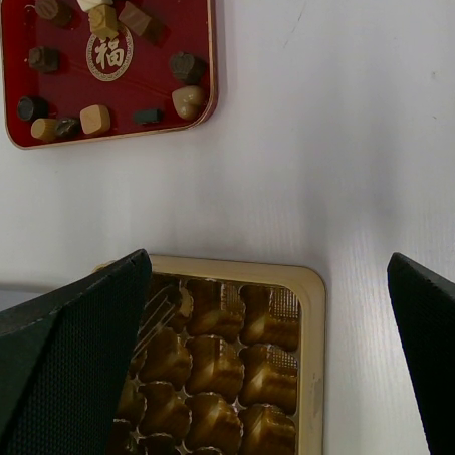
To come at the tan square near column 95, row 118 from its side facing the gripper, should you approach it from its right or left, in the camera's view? Right
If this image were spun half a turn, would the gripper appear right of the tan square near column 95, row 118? No
